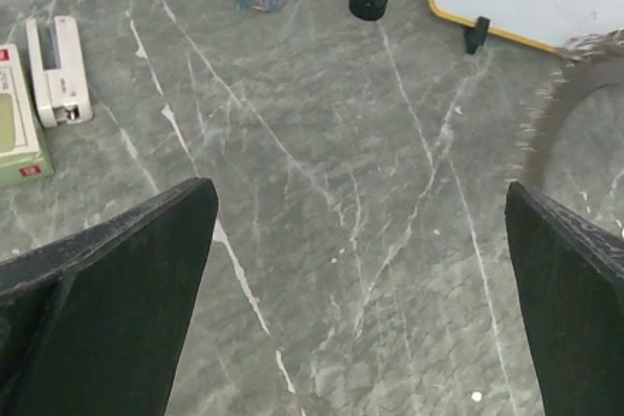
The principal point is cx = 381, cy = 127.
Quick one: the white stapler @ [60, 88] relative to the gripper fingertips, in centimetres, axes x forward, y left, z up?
(28.6, 25.5, 4.9)

